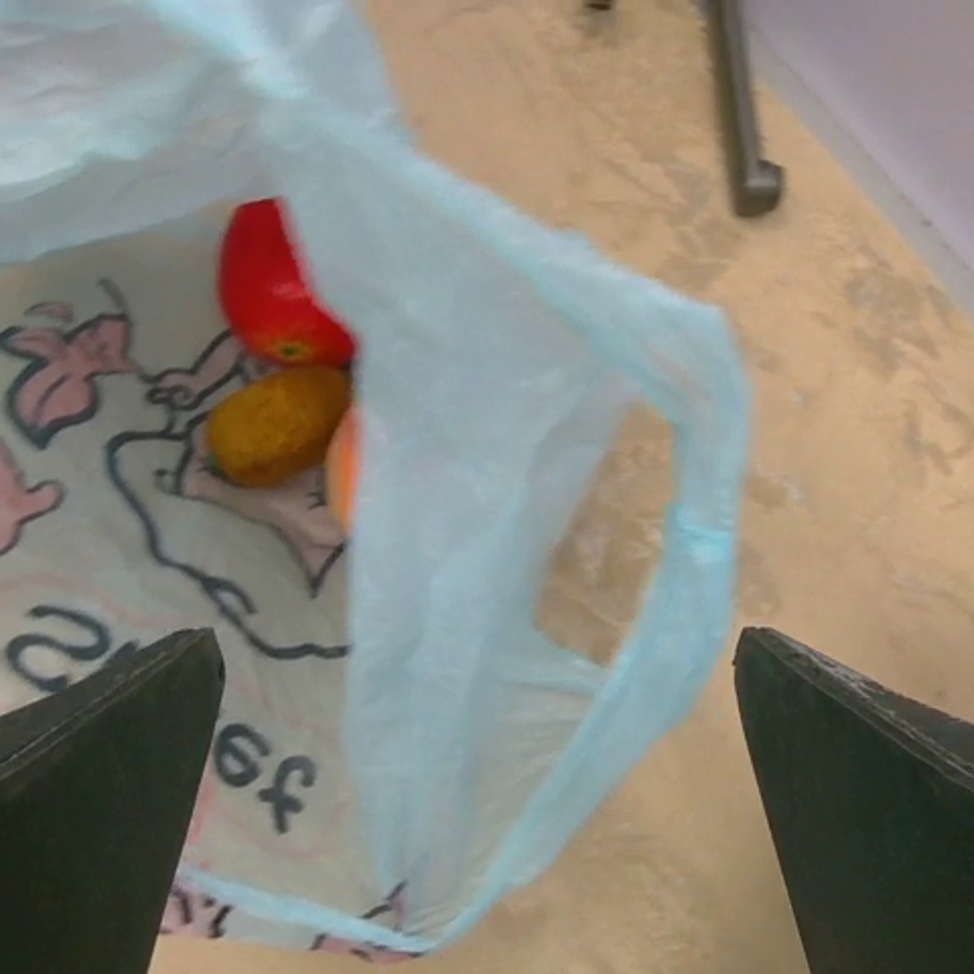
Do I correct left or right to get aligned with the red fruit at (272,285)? Left
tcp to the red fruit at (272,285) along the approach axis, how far 22.7cm
